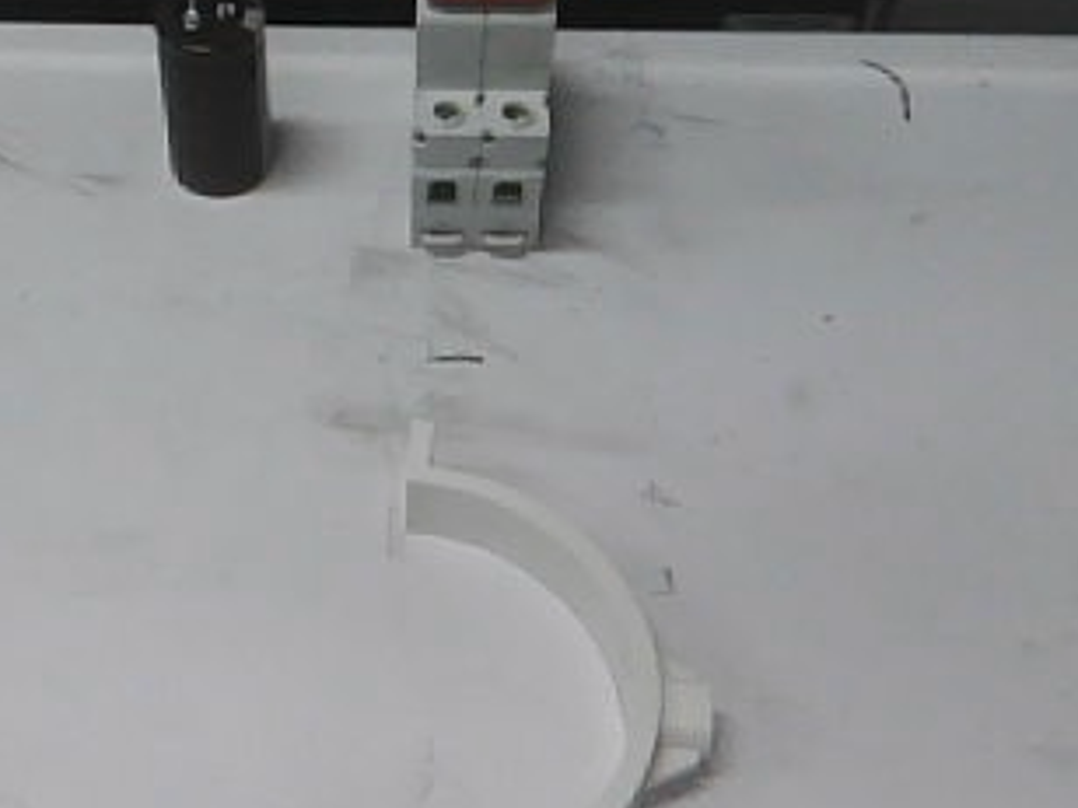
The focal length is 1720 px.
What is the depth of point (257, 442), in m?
0.448
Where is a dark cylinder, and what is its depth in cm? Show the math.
Position in the image: (208, 26)
Edges: (161, 91), (263, 87)
Size in pixels = sqrt((263 - 161)^2 + (91 - 87)^2) = 102 px
Physical size ≈ 2.8 cm
Distance = focal length * physical size / size in pixels = 1720 * 2.8 / 102 = 47.2 cm
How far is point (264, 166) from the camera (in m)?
0.497
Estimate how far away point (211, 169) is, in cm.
48.8
